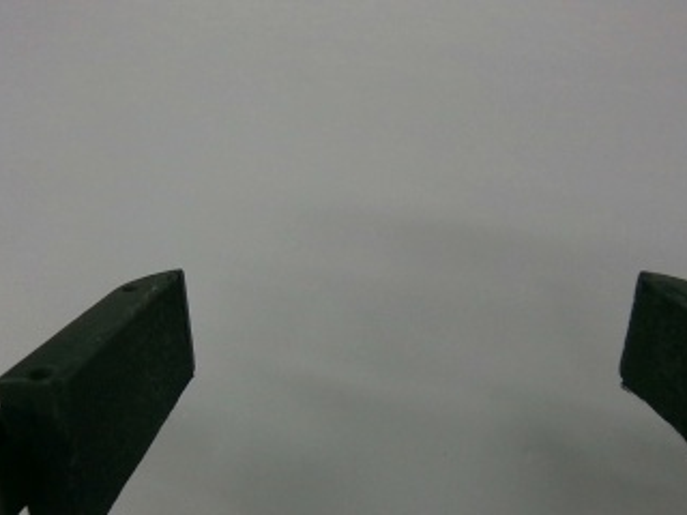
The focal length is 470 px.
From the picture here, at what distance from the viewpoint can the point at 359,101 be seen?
0.691ft

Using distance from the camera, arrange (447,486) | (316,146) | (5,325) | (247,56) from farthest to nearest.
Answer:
(247,56) → (316,146) → (5,325) → (447,486)

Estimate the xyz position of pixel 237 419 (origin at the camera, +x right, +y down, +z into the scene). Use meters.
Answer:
(-0.027, 0.042, 0.121)

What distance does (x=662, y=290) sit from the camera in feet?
0.261

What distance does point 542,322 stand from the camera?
0.130m

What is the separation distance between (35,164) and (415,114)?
16.1 cm

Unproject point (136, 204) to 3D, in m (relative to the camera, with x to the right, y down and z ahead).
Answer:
(-0.077, -0.020, 0.177)

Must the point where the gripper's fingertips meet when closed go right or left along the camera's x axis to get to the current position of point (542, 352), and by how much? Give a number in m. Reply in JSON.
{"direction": "right", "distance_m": 0.040}

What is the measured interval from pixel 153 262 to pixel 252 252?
0.033 metres

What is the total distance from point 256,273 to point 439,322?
0.059m

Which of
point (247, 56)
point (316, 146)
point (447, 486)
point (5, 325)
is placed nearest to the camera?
point (447, 486)

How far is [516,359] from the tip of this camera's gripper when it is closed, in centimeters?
4.1

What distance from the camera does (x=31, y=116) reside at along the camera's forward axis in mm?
223

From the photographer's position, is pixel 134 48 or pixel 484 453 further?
pixel 134 48

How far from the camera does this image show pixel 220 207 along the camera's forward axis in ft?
0.566

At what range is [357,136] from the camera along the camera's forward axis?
0.634 ft

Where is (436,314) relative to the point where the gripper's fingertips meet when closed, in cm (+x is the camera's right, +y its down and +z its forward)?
(1.3, 1.0, 2.4)

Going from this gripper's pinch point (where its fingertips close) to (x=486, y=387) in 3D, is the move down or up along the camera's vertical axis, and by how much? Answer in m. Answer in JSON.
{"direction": "down", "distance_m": 0.028}

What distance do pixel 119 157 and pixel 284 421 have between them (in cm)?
13.8

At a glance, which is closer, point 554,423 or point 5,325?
point 554,423

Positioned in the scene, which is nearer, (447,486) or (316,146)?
(447,486)

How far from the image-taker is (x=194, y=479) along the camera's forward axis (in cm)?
11.2

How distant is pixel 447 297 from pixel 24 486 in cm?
10.8

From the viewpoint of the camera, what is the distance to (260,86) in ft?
0.737

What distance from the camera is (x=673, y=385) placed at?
0.078 metres

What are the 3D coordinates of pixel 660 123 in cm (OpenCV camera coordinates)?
(13.0, -5.5, 18.4)

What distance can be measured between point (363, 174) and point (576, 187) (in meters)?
0.078
